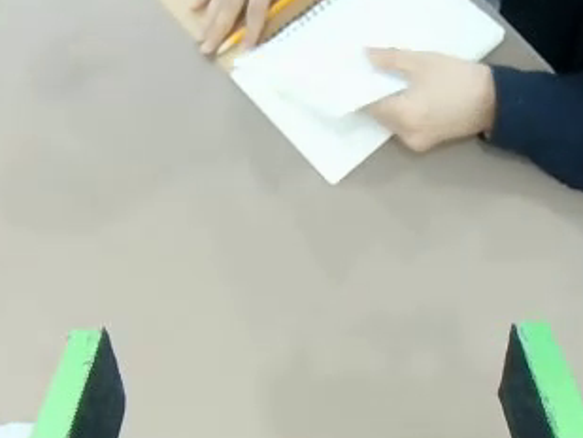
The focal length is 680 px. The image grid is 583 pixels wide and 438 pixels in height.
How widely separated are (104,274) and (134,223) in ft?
0.17

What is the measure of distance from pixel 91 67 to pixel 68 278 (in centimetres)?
20.4

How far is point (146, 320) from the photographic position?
0.56 metres

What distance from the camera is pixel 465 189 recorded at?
55.2 centimetres

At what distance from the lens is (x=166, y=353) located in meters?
0.55

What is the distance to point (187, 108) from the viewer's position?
0.61 meters

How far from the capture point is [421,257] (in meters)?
0.54

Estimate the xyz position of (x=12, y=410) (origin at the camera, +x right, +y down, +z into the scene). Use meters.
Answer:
(-0.250, 0.170, 0.561)

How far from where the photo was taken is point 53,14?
2.171ft

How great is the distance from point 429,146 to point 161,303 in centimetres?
25.5

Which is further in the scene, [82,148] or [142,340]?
[82,148]

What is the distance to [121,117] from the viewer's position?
24.28 inches

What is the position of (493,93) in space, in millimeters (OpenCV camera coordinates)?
(156, -97, 511)

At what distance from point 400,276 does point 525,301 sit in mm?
102

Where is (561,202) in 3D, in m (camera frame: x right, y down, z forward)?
(0.222, -0.012, 0.537)

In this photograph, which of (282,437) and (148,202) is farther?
(148,202)

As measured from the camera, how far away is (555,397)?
108 millimetres

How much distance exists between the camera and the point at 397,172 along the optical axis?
1.852ft

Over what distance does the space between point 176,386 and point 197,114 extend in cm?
23.7

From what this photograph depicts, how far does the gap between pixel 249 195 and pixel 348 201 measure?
8.3cm

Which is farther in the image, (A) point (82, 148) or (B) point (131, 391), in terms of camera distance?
(A) point (82, 148)

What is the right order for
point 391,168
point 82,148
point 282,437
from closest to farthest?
point 282,437
point 391,168
point 82,148

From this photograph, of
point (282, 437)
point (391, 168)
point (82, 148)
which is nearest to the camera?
point (282, 437)
